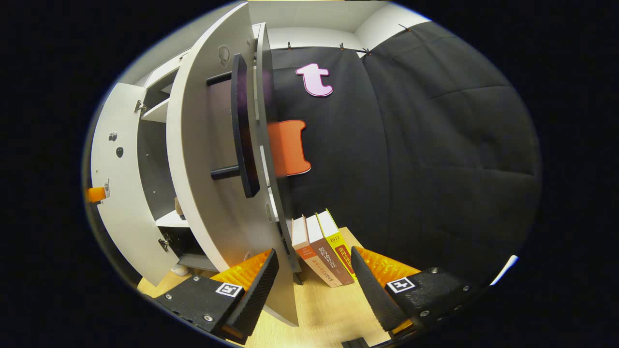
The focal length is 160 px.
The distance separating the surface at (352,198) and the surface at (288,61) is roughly 1057 mm.
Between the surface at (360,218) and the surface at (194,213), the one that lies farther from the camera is the surface at (360,218).
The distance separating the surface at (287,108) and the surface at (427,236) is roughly 1153 mm.
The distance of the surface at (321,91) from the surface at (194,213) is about 910 mm.
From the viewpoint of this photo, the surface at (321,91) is 756 mm away.
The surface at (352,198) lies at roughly 864 mm from the camera.
